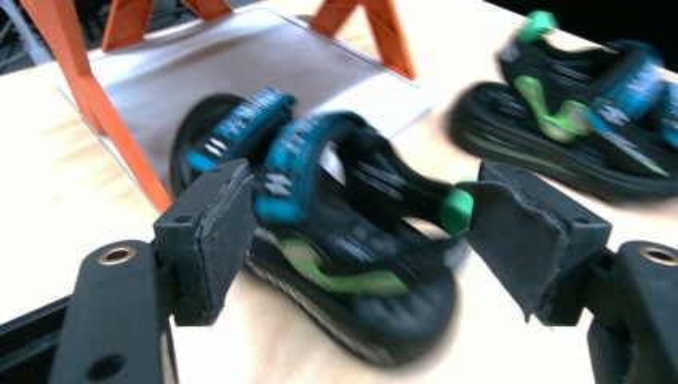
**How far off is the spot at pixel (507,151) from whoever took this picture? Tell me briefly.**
264 mm, roughly.

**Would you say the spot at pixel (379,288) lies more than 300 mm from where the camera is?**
no

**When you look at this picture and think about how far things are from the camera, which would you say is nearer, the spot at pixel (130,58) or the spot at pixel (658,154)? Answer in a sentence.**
That would be the spot at pixel (658,154).

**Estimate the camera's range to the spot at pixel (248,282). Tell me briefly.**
Maybe 199 mm.

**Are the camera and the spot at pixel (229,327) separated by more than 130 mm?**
yes

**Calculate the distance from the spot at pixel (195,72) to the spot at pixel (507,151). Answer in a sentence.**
I get 276 mm.

